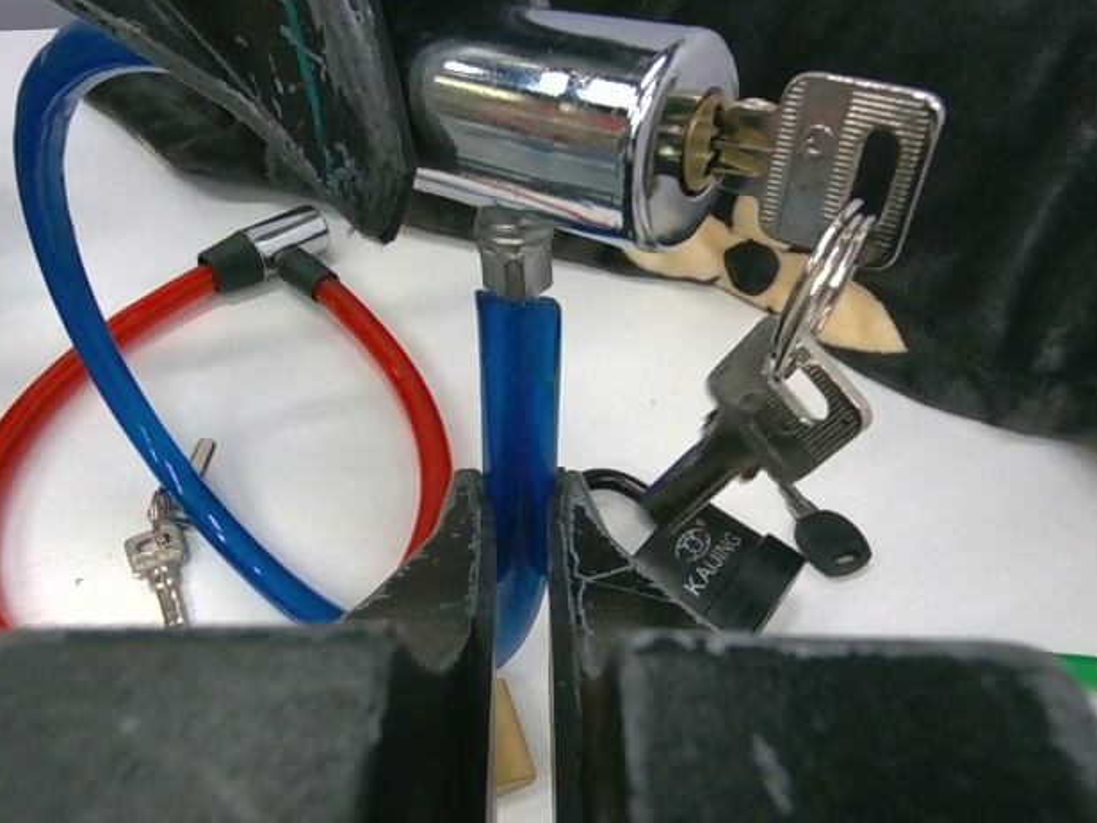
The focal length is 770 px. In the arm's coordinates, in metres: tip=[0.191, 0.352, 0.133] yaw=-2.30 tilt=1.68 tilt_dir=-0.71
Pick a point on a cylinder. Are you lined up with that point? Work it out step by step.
Cylinder: at (542, 84)
Where the gripper would land if it went straight down: (527, 484)
Gap right in the picture ≈ -0.010 m
Gap up in the picture ≈ -0.009 m (as if seen from straight overhead; perspective puts the point's pixel above the landing spot)
Picture right, in the arm's axes = (cos(yaw), sin(yaw)) = (cos(-2.30), sin(-2.30)) = (-0.666, -0.746)
Picture up, in the arm's axes = (-sin(yaw), cos(yaw)) = (0.746, -0.666)
Move = gap right * picture right + gap up * picture up = -0.010 * (-0.666, -0.746) + (-0.009) * (0.746, -0.666) = (0.000, 0.013) m
Target = tip + move = (0.191, 0.352) + (0.000, 0.013) = (0.191, 0.365) m
Distance to move = sqrt(0.000^2 + 0.013^2) = 0.013 m
Lined up (within 0.02 m)? 0.013 < 0.02, so yes
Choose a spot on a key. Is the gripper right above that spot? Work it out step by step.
Key: at (154, 547)
Where the gripper would land if it went straight down: (527, 484)
Gap right in the picture ≈ -0.112 m
Gap up in the picture ≈ 0.055 m (as if seen from straight overhead; perspective puts the point's pixel below the landing spot)
Picture right, in the arm's axes = (cos(yaw), sin(yaw)) = (cos(-2.30), sin(-2.30)) = (-0.666, -0.746)
Picture up, in the arm's axes = (-sin(yaw), cos(yaw)) = (0.746, -0.666)
Move = gap right * picture right + gap up * picture up = -0.112 * (-0.666, -0.746) + 0.055 * (0.746, -0.666) = (0.116, 0.047) m
Target = tip + move = (0.191, 0.352) + (0.116, 0.047) = (0.307, 0.399) m
Distance to move = sqrt(0.116^2 + 0.047^2) = 0.125 m
Lined up (within 0.02 m)? 0.125 >= 0.02, so no
